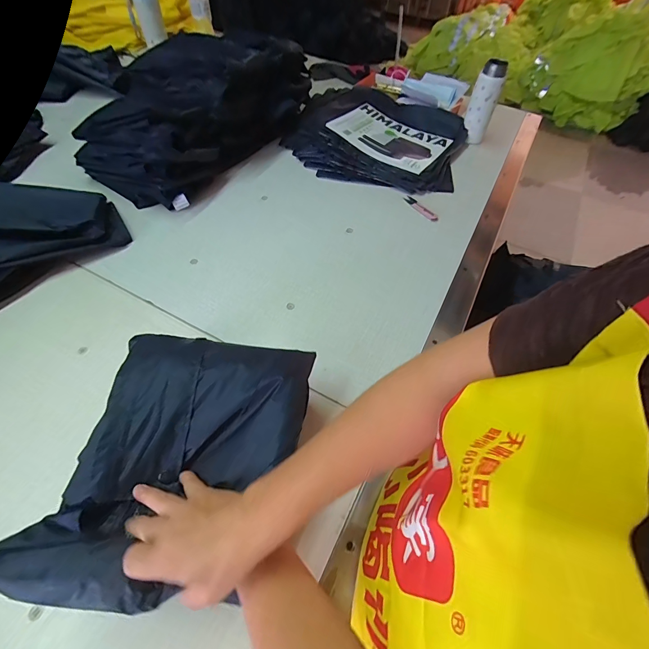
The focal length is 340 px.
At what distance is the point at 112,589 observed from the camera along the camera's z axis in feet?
0.933

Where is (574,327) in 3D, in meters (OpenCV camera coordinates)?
(0.153, 0.002, 0.208)

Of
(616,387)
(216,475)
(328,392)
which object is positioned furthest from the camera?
(328,392)

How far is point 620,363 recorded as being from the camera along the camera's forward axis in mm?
168

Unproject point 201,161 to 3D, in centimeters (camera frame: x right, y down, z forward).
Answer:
(-26.2, -34.7, 72.3)

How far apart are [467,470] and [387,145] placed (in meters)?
0.908

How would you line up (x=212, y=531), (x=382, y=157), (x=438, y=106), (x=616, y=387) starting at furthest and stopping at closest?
(x=438, y=106) > (x=382, y=157) > (x=212, y=531) > (x=616, y=387)

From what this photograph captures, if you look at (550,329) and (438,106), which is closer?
(550,329)

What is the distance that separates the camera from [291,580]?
0.289 meters

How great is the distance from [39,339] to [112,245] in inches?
8.77

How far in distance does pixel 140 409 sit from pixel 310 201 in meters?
0.582

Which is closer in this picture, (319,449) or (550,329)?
(550,329)

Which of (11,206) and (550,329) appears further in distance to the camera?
(11,206)

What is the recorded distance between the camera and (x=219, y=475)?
0.339 meters

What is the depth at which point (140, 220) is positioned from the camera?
717 millimetres

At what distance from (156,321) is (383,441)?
44.7cm

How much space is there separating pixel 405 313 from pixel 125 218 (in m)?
0.609

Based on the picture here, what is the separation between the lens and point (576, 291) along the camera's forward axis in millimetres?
221

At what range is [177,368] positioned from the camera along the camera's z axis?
39.6cm

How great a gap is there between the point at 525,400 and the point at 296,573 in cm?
24.4

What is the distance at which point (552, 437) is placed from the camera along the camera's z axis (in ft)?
0.601

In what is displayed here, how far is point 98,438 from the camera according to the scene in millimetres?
342

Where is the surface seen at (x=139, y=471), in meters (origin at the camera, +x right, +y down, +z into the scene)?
(-0.190, 0.150, 0.348)
